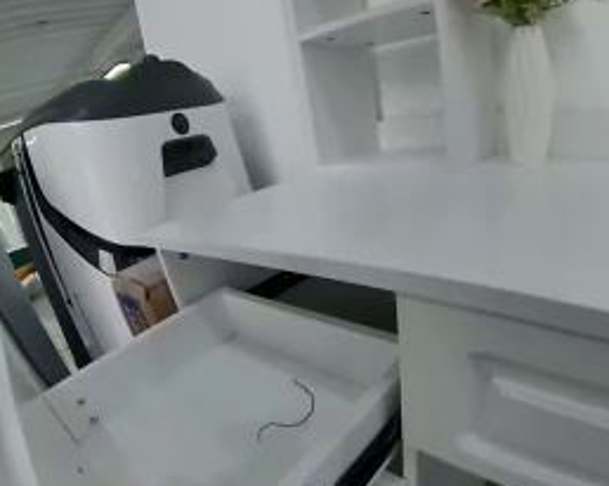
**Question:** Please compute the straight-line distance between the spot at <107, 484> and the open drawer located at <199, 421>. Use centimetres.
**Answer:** ~13 centimetres

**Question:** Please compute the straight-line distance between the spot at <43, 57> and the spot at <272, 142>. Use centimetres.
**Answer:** ~480 centimetres

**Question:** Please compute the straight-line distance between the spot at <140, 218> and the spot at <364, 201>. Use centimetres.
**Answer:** ~58 centimetres

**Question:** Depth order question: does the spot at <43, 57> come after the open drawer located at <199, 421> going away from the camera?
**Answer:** yes

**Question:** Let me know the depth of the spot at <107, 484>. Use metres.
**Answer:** ~0.31 metres

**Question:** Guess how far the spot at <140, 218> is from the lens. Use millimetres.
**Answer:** ~782 millimetres

